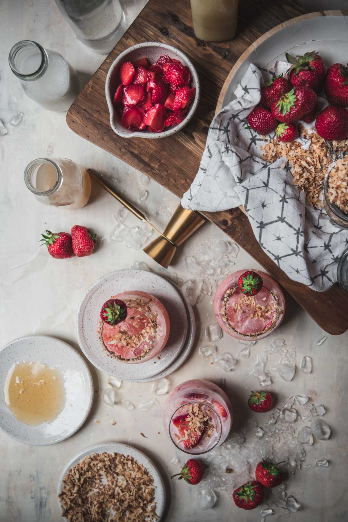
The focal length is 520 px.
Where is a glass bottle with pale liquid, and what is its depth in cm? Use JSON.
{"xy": [44, 75], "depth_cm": 66.2}
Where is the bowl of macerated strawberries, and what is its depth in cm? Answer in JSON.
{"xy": [151, 91], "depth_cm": 59.9}
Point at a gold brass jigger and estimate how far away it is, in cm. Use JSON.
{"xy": [170, 232], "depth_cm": 68.8}
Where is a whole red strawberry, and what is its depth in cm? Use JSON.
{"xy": [294, 104], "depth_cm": 54.8}
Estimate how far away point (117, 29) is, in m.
0.692
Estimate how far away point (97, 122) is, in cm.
62.7
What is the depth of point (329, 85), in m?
0.564
